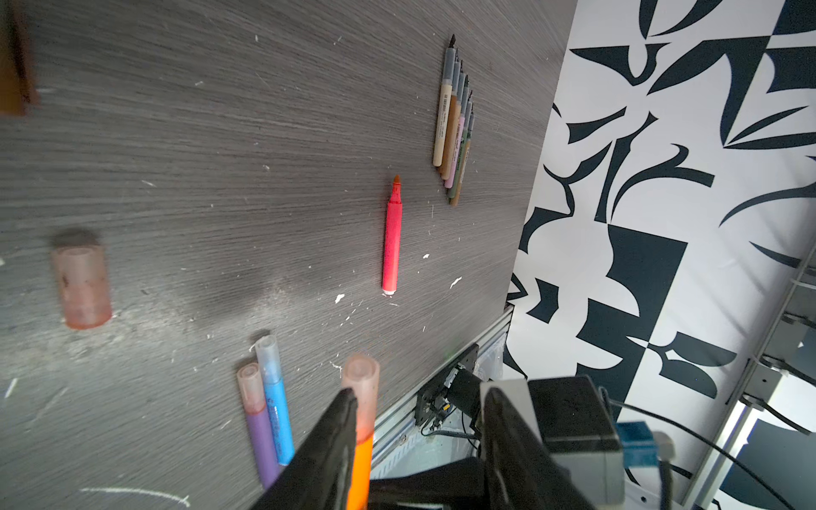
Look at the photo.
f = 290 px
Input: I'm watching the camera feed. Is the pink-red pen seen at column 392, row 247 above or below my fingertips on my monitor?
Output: above
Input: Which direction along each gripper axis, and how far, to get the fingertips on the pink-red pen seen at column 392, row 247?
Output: 2.4 cm left / 4.8 cm down / 20.2 cm forward
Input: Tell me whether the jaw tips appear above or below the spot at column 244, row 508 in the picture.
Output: above
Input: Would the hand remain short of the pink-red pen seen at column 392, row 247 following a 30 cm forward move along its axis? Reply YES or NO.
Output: NO
